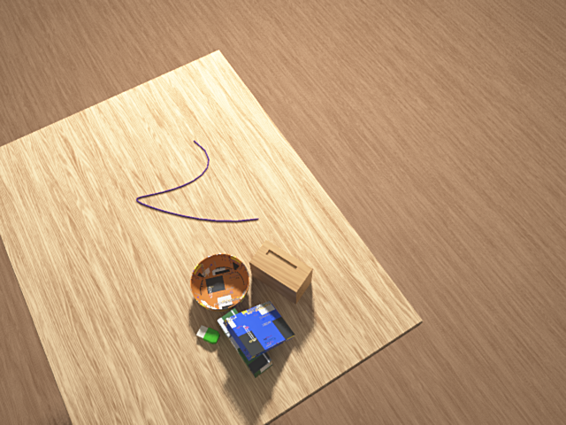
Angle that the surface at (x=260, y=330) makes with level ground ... 37°
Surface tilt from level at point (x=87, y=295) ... 0°
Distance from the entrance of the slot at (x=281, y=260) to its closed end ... 0.004m
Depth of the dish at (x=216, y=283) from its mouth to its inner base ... 0.039m
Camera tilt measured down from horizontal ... 62°
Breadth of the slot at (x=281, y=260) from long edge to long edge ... 0.012m
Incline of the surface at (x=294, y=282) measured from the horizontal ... 1°
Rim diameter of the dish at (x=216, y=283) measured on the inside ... 0.104m
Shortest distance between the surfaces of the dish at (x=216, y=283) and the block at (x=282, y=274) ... 0.006m
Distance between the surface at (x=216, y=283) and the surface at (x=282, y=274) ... 0.141m
